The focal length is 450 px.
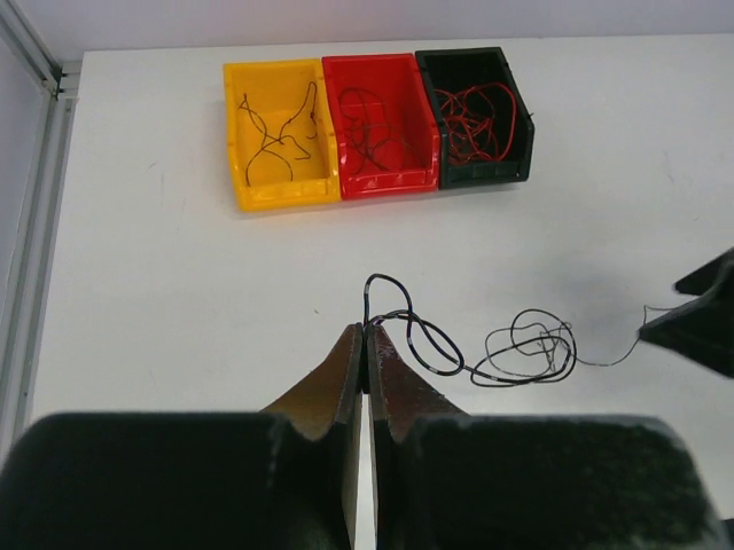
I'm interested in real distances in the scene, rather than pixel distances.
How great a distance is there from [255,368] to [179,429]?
462mm

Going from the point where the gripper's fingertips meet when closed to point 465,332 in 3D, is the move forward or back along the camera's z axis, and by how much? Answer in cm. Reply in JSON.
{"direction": "forward", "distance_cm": 36.0}

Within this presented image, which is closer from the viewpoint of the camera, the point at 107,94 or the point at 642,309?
the point at 642,309

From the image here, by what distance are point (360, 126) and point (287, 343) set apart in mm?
310

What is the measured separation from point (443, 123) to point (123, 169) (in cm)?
39.8

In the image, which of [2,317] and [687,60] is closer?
[2,317]

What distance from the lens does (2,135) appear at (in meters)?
0.555

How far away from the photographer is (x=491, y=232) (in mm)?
564

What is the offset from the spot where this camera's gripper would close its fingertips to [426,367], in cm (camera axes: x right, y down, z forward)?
(6.3, 7.6, 34.1)

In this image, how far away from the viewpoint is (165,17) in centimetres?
60.3

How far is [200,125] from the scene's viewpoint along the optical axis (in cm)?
59.3

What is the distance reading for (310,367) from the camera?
48.1cm

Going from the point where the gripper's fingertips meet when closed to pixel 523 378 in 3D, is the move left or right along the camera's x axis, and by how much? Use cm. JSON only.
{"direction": "right", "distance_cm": 17.1}

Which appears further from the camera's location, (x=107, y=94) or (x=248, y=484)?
(x=107, y=94)

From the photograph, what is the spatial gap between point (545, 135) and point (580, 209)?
12.4cm

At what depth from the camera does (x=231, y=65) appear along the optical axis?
1.769 feet

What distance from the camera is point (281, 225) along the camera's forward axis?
544 mm

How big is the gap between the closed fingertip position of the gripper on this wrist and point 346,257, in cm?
38.9

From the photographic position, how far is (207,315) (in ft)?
1.616

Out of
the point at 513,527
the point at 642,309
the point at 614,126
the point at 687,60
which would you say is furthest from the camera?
the point at 687,60

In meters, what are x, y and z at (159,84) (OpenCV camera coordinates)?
(-0.290, -0.273, 0.615)

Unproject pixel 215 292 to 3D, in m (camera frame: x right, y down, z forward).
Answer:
(-0.174, 0.012, 0.504)

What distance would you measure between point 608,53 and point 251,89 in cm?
56.7

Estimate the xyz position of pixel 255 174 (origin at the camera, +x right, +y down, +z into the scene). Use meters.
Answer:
(-0.144, -0.135, 0.563)

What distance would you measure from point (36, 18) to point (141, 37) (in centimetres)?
12.2

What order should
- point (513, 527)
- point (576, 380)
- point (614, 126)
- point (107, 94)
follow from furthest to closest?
point (614, 126) > point (107, 94) > point (576, 380) > point (513, 527)

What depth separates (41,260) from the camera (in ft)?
1.738
